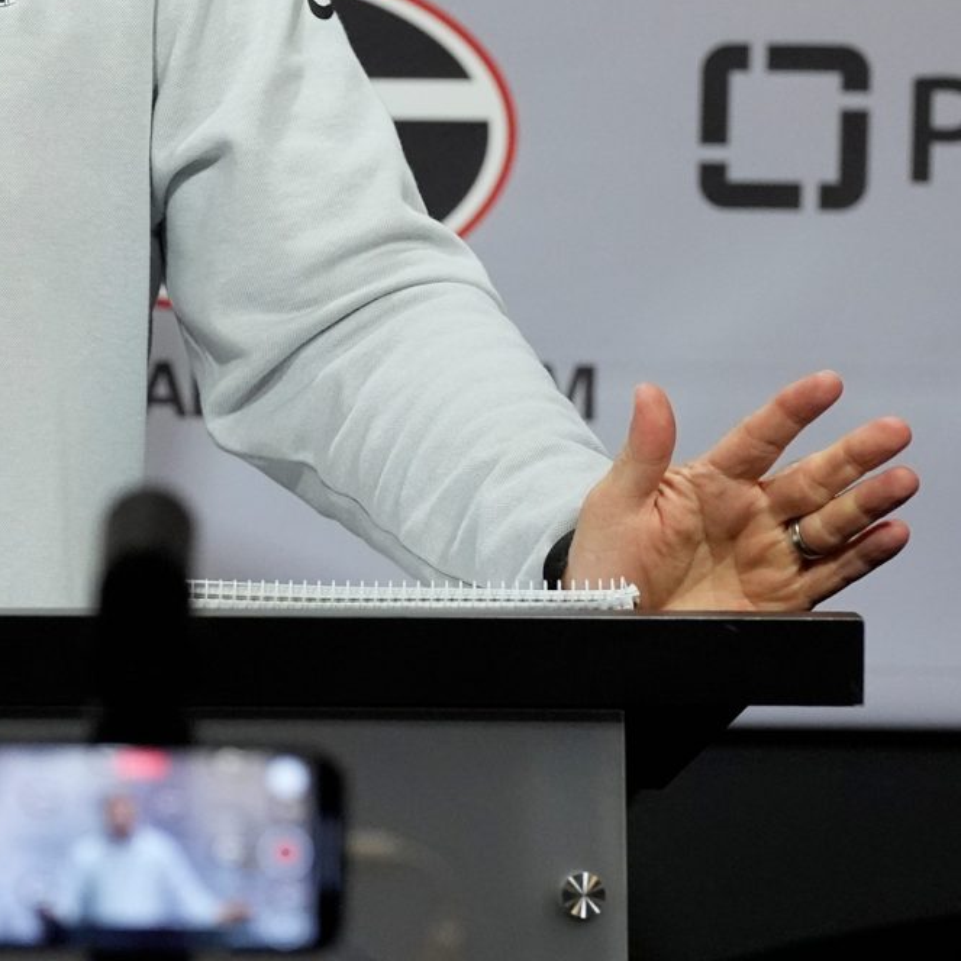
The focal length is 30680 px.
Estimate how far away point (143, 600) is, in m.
8.588
